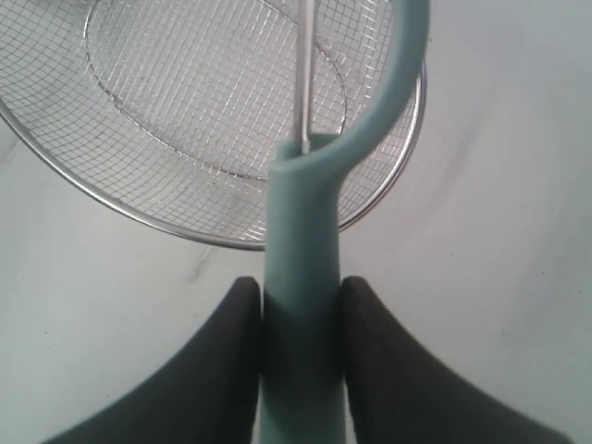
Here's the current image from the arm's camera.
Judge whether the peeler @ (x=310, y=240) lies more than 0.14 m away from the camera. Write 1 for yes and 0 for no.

0

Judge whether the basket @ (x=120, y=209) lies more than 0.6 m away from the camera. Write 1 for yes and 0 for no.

0

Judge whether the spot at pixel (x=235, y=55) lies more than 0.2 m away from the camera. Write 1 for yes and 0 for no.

1

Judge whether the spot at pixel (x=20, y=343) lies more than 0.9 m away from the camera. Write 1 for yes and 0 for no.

0

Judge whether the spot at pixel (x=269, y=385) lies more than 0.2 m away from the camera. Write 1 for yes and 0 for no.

0

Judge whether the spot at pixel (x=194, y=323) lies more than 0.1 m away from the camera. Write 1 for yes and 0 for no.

1

